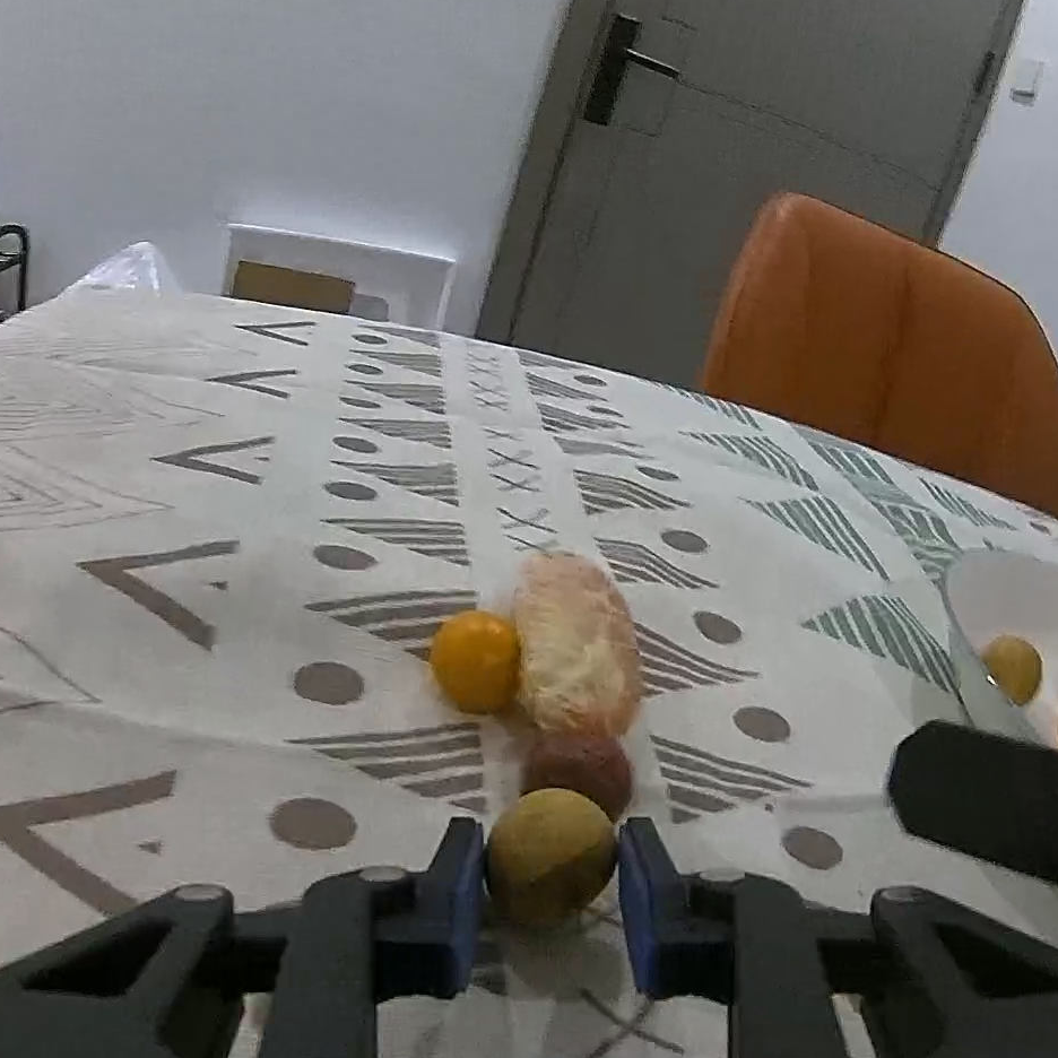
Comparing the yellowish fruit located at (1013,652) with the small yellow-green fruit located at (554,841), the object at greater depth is the yellowish fruit.
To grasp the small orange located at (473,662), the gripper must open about 2.2 cm.
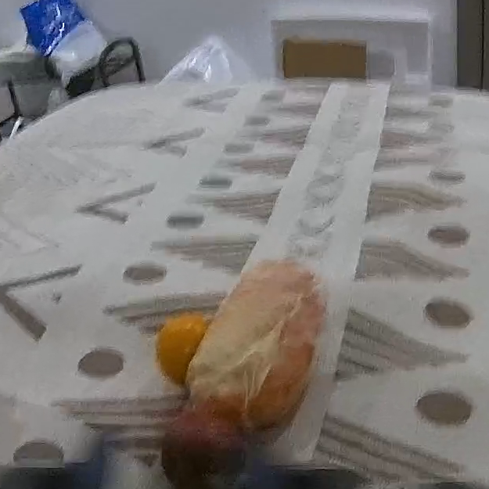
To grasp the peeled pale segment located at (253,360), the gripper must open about 3.6 cm.
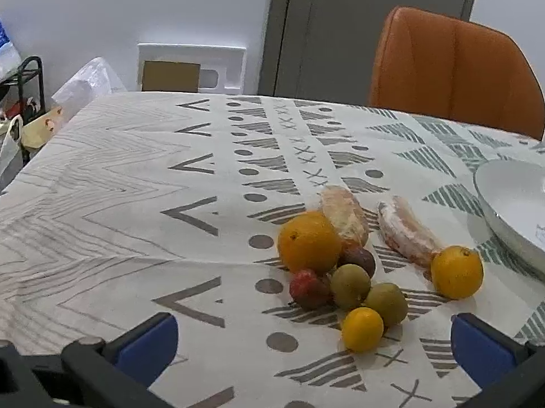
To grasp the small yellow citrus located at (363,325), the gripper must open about 2.4 cm.
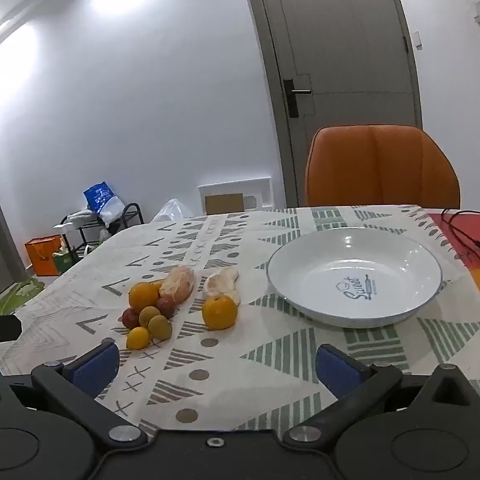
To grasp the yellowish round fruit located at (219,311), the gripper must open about 3.7 cm.
